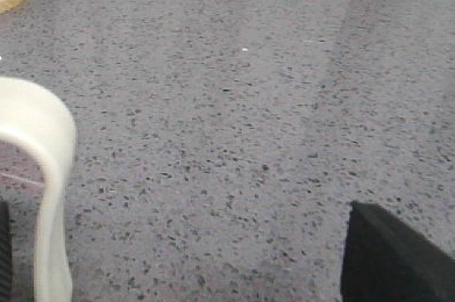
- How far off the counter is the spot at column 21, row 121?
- 0.083 m.
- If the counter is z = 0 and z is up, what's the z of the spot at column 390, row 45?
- 0.000 m.
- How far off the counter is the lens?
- 0.146 m.
